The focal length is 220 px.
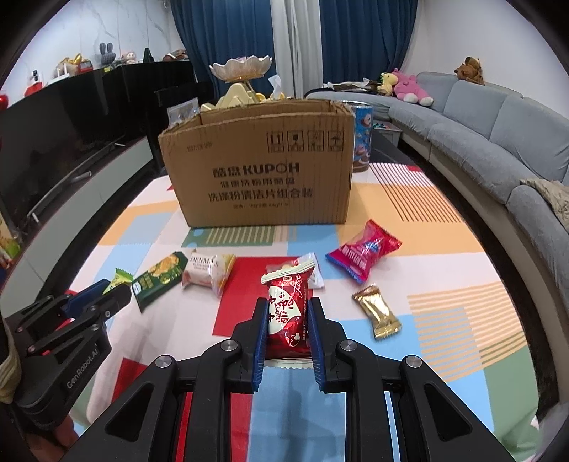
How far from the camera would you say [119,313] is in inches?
8.10

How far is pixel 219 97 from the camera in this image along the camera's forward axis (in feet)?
6.958

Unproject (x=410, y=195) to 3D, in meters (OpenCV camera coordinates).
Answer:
(0.223, -0.088, 0.347)

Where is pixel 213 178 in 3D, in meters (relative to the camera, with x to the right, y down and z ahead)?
(-0.091, -0.081, 0.249)

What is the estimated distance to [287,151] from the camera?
0.733ft

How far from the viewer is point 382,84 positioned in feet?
5.843

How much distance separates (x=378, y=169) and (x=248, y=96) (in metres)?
0.305

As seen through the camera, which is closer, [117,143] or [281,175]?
[281,175]

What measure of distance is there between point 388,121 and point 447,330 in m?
1.961

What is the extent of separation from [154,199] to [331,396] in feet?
1.573

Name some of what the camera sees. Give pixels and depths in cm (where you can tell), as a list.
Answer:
- blue round tin [363,139]: 36.9 cm
- gold wrapped candy [377,313]: 18.2 cm
- grey sofa [498,142]

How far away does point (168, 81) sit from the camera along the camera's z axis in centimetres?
158.1

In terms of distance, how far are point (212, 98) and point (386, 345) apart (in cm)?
288.0

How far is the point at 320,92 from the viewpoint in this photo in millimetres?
1672

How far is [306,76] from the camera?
78.92 inches

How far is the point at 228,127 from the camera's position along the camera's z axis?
0.204m

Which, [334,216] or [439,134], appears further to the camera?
[439,134]

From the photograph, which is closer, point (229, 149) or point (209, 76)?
point (229, 149)
